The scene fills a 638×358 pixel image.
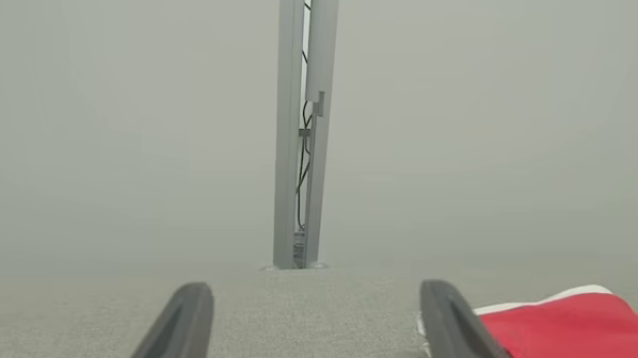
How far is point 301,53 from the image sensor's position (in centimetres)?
71.8

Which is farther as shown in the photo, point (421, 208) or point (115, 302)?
point (421, 208)

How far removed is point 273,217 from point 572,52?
0.49 metres

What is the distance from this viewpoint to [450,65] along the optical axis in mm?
751

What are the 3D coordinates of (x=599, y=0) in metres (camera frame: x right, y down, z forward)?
(0.387, -0.246, 0.753)

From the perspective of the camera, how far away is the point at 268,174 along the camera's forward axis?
2.437 ft

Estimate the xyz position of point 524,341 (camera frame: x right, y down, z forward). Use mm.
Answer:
(117, 92, 285)

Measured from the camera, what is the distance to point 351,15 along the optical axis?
715 millimetres

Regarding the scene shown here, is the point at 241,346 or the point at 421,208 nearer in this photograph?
the point at 241,346

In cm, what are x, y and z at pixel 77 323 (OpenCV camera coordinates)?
(-17.7, 10.5, 36.9)

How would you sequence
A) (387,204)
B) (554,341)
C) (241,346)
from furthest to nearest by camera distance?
(387,204), (241,346), (554,341)

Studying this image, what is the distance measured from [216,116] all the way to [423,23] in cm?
30.1

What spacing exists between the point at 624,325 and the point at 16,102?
69.0cm

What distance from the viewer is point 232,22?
683 mm

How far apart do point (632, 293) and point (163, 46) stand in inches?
23.22

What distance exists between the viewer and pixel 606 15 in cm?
76.0

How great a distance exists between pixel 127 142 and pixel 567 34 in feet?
2.04

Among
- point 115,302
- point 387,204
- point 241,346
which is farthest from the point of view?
point 387,204

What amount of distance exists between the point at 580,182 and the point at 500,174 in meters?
0.14

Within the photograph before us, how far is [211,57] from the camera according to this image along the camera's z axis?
68.8cm

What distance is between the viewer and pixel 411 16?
726 mm

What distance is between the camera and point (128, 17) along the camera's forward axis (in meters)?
0.66
